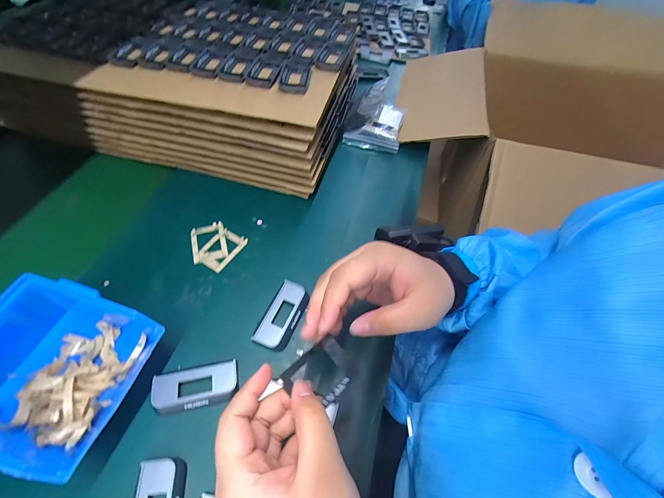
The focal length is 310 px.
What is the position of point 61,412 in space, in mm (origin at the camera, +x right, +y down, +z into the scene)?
(-227, 137, 260)

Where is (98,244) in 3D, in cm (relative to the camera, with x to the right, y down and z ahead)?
(-30.2, -0.5, 40.0)

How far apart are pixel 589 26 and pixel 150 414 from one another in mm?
1061

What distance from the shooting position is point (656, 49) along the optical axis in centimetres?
56.6

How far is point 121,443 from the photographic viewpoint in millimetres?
266

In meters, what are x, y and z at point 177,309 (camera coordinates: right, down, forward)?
(-0.168, 0.065, 0.335)

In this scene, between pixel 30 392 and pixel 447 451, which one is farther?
pixel 30 392

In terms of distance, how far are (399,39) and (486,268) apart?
0.656 meters

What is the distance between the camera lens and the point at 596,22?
68.3 cm

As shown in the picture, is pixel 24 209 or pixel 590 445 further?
pixel 24 209

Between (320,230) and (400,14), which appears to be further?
(400,14)

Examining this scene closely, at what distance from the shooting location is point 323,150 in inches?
17.20

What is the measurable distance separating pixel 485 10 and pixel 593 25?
0.232m

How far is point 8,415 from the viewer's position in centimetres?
26.9

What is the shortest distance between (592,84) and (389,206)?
1.743 ft

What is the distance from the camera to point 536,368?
0.200 metres

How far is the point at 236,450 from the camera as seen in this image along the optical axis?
0.178m

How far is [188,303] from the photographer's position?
34.0 centimetres

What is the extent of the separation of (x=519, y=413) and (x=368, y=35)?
0.788 metres

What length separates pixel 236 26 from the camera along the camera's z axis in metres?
0.494

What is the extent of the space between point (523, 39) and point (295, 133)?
672 mm

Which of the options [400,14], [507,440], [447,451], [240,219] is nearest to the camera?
[507,440]

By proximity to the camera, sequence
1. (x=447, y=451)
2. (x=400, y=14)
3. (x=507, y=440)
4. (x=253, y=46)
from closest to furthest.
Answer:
1. (x=507, y=440)
2. (x=447, y=451)
3. (x=253, y=46)
4. (x=400, y=14)
